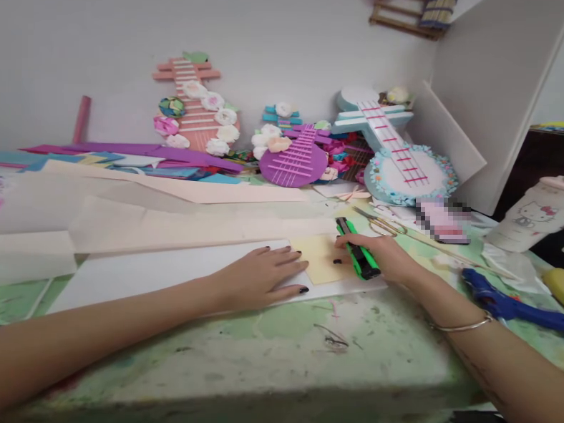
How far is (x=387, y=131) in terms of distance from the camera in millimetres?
631

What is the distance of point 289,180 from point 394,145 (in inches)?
12.75

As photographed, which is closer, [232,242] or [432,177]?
[232,242]

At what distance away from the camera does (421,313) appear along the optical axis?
28.6 centimetres

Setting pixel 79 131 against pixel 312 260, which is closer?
pixel 312 260

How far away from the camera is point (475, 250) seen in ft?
1.41

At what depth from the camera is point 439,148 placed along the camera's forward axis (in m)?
0.63

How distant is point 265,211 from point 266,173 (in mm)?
230

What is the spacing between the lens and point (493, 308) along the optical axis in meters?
0.28

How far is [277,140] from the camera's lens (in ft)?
2.12

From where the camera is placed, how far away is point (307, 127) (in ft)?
2.24

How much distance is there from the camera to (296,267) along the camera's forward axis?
0.31 metres

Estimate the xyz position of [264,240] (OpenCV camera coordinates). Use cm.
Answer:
(-2.8, 6.7, 39.4)

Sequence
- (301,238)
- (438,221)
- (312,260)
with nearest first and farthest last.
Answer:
1. (312,260)
2. (301,238)
3. (438,221)

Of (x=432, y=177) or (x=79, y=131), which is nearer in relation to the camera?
(x=432, y=177)

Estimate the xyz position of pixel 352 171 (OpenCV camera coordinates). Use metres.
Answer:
(0.242, -0.179, 0.748)

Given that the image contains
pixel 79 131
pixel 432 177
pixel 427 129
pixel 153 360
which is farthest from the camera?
pixel 79 131

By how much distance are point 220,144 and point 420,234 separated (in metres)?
0.65

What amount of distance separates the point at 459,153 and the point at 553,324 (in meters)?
0.51

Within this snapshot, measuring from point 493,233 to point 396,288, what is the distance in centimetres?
35.7

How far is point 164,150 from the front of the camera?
2.362ft

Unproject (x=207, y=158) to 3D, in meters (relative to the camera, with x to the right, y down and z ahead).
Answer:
(-0.228, -0.217, 0.719)

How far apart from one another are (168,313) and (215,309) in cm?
4.4
